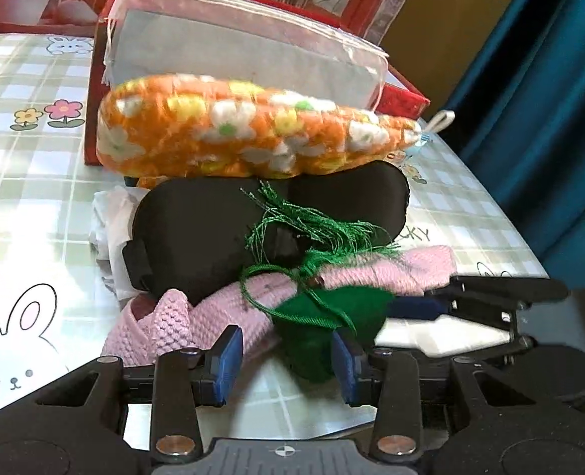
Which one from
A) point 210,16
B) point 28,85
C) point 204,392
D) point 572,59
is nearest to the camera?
point 204,392

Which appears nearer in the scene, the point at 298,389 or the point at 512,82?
the point at 298,389

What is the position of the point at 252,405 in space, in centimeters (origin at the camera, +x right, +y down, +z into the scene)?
(-2.1, 9.1, 19.0)

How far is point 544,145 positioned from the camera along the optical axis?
1.700 ft

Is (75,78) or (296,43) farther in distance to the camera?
(75,78)

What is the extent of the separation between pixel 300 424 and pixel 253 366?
0.04 meters

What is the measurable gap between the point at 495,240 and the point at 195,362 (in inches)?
17.60

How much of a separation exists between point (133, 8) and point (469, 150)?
83.5cm

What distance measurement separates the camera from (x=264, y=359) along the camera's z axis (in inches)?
8.36

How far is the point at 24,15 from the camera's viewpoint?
44.3cm

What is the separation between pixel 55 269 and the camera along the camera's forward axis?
195 mm

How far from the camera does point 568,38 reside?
0.45 m

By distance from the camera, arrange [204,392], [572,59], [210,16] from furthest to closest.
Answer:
[572,59]
[210,16]
[204,392]

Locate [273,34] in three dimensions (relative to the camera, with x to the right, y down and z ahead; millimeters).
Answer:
(-10, -112, 187)

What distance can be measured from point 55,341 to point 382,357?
6.65 inches

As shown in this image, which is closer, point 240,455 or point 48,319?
point 240,455

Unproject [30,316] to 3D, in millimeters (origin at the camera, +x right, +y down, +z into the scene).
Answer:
(-146, 43, 171)

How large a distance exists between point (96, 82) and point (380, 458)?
26.6 centimetres

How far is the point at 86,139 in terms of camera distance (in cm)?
25.1

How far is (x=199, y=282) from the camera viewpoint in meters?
0.17

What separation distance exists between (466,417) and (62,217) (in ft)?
0.83

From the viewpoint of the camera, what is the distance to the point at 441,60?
2.427ft

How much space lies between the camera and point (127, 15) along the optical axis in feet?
0.52
